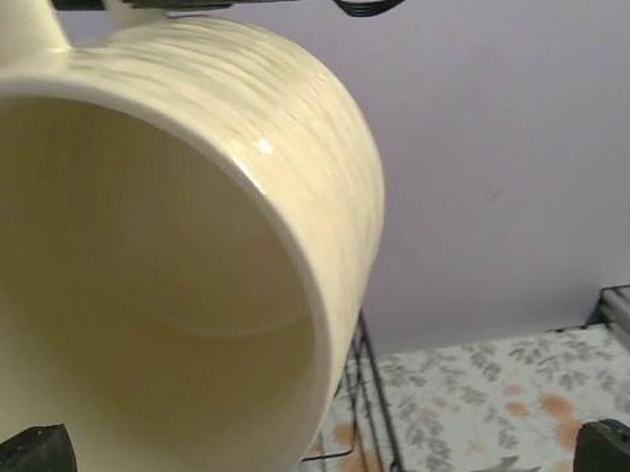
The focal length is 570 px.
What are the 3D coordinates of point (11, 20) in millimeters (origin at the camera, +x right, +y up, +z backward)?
(-48, 34, -89)

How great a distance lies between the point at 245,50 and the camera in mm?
116

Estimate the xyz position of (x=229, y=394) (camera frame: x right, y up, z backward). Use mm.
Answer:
(-21, -40, -142)

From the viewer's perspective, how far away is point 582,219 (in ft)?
2.156

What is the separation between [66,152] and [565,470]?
47.9 centimetres

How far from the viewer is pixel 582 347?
61.2 centimetres

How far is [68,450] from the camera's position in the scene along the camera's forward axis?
0.095 metres

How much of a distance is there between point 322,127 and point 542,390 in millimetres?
527

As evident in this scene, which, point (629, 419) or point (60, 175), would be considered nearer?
point (60, 175)

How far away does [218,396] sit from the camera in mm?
142

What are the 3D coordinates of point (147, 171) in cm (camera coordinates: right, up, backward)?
(-4.4, 1.7, -15.0)

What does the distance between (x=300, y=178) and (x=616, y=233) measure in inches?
26.92

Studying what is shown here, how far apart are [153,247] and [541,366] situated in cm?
53.2

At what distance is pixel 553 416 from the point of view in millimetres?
526

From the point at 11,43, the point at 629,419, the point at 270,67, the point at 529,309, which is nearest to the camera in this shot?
the point at 11,43

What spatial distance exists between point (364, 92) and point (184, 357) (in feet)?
1.468

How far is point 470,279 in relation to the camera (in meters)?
0.668

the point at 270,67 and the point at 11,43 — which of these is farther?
the point at 270,67

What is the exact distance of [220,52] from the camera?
4.25 inches

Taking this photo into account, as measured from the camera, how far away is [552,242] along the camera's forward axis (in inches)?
26.12

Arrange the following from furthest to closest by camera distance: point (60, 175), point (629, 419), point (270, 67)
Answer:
point (629, 419) > point (60, 175) > point (270, 67)

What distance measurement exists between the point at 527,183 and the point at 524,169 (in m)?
0.018

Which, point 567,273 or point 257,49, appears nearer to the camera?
point 257,49
